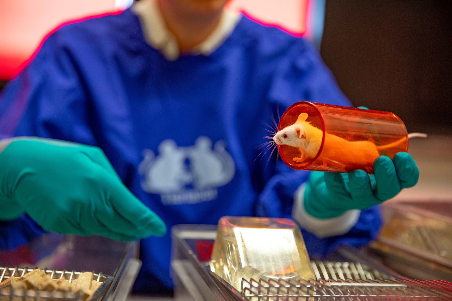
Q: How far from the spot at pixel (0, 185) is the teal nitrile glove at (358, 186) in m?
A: 0.311 m or so.
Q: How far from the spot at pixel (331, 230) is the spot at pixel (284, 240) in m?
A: 0.155 m or so.
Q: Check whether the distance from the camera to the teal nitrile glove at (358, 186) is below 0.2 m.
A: no
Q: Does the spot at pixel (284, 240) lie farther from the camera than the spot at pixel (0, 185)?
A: no
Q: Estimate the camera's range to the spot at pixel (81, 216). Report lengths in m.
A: Around 0.365 m.
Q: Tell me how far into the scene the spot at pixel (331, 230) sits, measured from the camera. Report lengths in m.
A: About 0.462 m.
